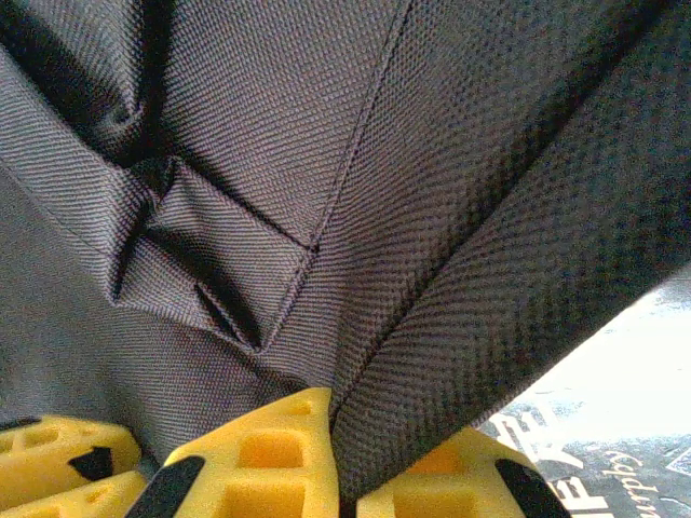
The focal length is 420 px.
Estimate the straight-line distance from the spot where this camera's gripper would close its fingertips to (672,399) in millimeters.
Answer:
109

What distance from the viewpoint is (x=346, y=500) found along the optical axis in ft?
0.199

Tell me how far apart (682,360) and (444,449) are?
10.5cm

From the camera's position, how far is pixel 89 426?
148 mm

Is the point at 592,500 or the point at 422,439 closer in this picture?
the point at 422,439

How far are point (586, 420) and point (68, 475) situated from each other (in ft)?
0.568

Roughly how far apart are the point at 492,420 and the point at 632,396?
50mm

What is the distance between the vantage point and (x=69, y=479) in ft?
0.430

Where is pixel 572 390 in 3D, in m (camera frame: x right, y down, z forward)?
(0.081, 0.047, 0.148)

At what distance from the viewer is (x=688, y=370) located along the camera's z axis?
5.00 inches

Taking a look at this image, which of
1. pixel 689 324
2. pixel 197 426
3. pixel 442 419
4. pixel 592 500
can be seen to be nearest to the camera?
pixel 442 419

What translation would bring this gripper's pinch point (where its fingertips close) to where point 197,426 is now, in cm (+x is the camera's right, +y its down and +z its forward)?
(-6.5, 4.0, 9.1)

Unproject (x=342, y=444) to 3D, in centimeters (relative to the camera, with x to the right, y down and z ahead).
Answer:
(0.0, 2.9, 6.6)

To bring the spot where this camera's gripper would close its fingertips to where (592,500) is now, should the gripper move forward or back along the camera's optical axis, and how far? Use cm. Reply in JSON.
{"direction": "forward", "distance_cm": 5.8}

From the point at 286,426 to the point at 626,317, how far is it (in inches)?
4.70

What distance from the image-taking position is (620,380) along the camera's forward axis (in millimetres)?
139

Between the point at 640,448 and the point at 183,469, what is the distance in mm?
149

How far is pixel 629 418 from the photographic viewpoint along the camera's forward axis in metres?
0.139

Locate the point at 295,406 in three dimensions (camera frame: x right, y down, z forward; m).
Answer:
(-0.009, 0.029, 0.081)

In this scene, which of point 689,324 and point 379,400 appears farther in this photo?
point 689,324

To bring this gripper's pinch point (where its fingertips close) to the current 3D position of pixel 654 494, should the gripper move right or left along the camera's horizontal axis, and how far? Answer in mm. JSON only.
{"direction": "right", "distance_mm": 102}

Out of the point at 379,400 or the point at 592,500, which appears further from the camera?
the point at 592,500

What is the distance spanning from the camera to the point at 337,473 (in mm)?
61

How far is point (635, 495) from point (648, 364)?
4.9 cm

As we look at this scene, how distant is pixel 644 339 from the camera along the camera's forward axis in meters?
0.133

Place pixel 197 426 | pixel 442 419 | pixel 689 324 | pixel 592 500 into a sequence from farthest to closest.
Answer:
1. pixel 197 426
2. pixel 592 500
3. pixel 689 324
4. pixel 442 419

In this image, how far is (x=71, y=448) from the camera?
136 mm
